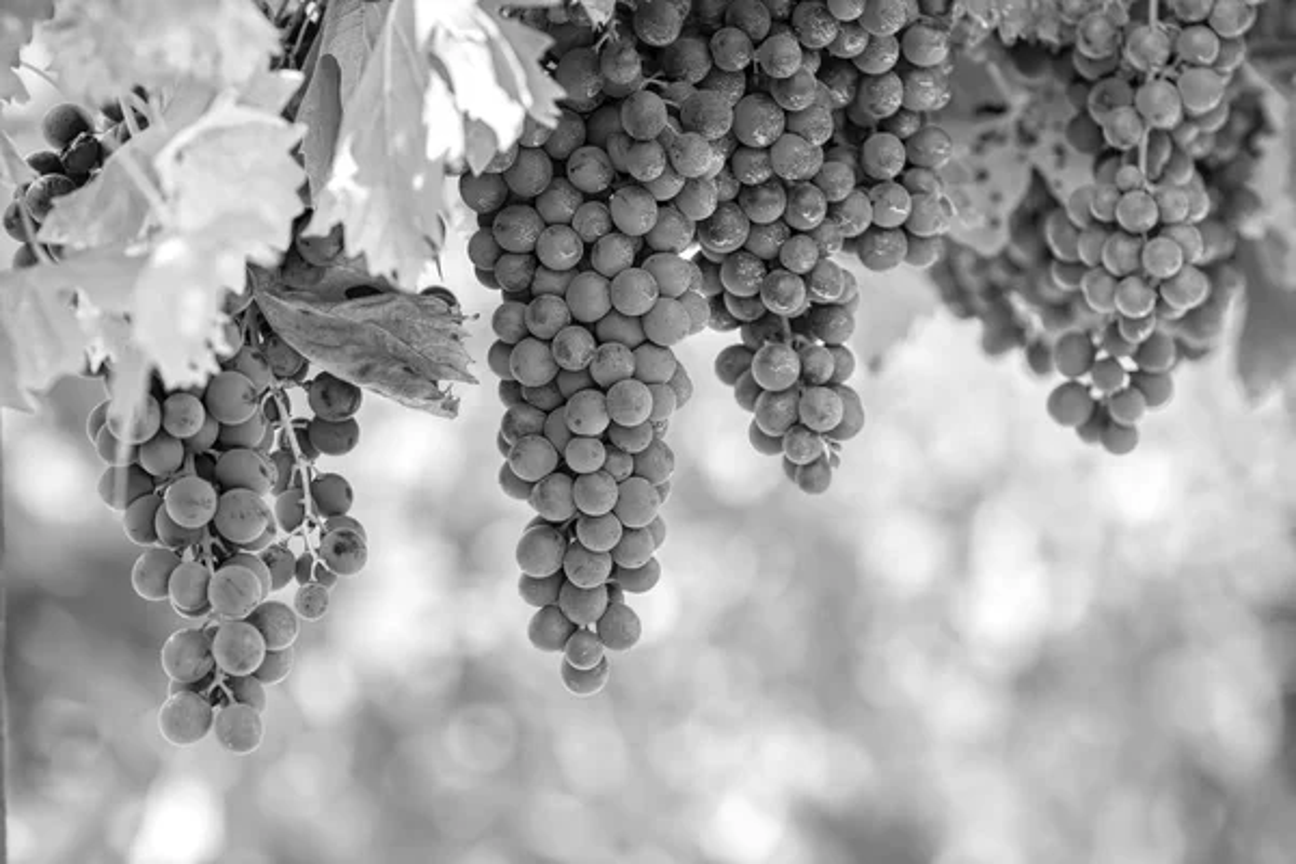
Please, the length of the grape bunch @ (x=234, y=523) in centimeters? Tell me briefly. 14.4 cm.
Measure the width of the withered leaf @ (x=376, y=342) from the image. Use centimeters. Tell me briefly. 3.3 cm wide.
What's the minimum gripper opening that fits around the grape bunch @ (x=234, y=523) in centimeters? Tell me briefly. About 8.7 cm.
